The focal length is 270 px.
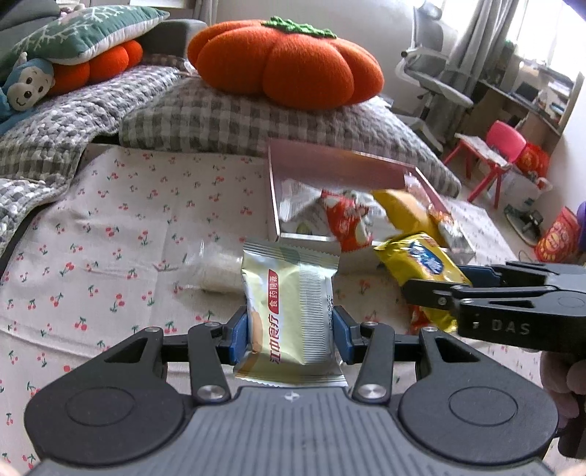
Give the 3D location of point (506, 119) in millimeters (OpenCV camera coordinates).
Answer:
(1744, -1050, 1490)

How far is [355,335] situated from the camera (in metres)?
0.105

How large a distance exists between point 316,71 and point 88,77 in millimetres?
504

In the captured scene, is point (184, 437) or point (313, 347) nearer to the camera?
point (184, 437)

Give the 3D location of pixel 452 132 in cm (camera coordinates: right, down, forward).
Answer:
(133.4, -95.9, 180.3)

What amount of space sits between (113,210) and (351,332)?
11.74 inches

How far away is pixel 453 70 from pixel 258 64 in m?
2.107

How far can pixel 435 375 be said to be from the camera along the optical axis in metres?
0.061

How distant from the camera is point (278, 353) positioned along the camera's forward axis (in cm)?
12.9

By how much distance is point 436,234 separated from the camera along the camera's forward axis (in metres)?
0.295

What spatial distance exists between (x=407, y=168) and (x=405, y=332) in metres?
0.287

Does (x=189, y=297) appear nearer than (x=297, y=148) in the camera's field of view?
Yes

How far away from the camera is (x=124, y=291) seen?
0.690 ft

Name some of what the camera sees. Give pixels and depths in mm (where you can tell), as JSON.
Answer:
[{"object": "pale gold snack packet", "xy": [291, 311], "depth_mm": 143}, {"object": "pink box", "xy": [341, 172], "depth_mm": 410}, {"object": "cherry-print cloth", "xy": [110, 238], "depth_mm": 242}, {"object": "big orange pumpkin cushion", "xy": [286, 62], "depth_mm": 320}, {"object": "clear-wrapped white snack", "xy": [216, 271]}]

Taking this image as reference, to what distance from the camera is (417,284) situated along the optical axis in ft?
0.556

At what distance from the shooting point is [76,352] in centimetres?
15.9

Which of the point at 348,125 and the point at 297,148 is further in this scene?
the point at 348,125

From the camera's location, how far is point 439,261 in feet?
0.614
